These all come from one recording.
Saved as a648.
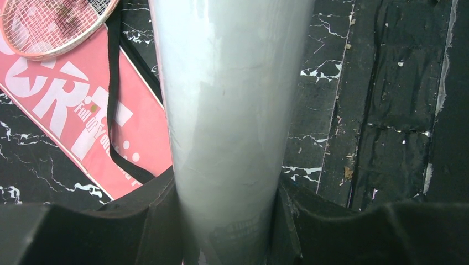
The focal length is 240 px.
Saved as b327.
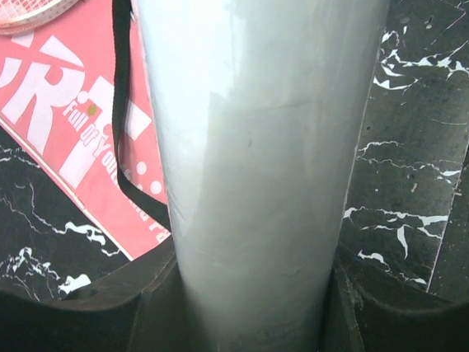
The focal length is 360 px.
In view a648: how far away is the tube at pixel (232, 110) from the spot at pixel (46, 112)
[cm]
Somewhere around 42 cm.

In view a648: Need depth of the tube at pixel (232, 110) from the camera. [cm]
Its depth is about 7 cm.

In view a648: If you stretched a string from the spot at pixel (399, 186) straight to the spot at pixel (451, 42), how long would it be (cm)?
The distance is about 17 cm.

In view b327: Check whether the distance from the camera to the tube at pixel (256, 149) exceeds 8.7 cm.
No

